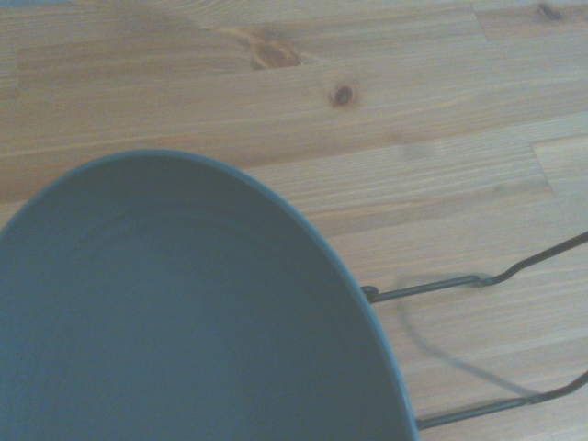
Pick the farther one: the point at (538, 371) or the point at (98, 53). Answer: the point at (98, 53)
Tell me the distance between the point at (333, 233) and the point at (98, 53). Roughly is fine. Answer: approximately 0.20 m
Is the point at (333, 233) out past 0.2 m from the camera? Answer: yes
What's the spatial distance between the point at (452, 163) and the point at (452, 101)? Roughly is fine. Answer: approximately 0.05 m
how far away is the point at (452, 163) from the camera in this shot
Roughly is fine. Answer: approximately 0.36 m
How far is the point at (185, 15) from where the picture was taken? Roughly is fine. Answer: approximately 0.40 m
